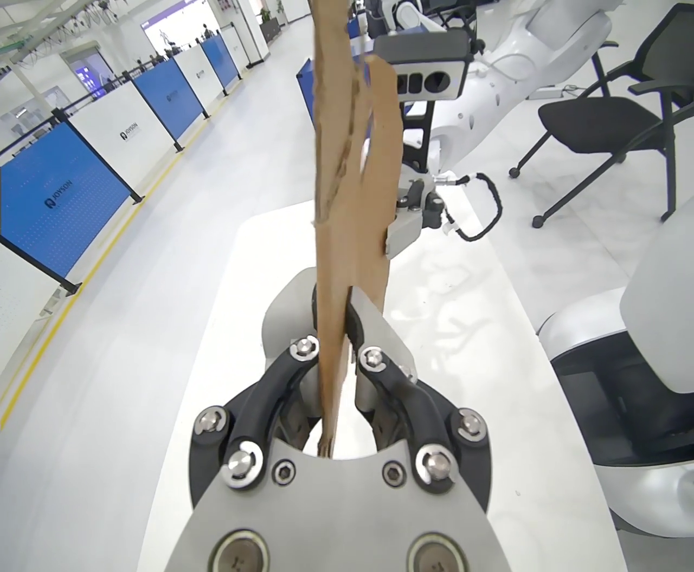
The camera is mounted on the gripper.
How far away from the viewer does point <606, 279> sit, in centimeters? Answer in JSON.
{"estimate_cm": 101.4}

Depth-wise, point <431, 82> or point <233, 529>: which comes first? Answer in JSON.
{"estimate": "point <233, 529>"}

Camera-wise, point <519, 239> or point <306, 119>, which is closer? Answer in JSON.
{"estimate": "point <519, 239>"}

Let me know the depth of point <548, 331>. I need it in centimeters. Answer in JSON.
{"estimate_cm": 71.6}

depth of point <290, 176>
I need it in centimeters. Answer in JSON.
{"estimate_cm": 234.8}

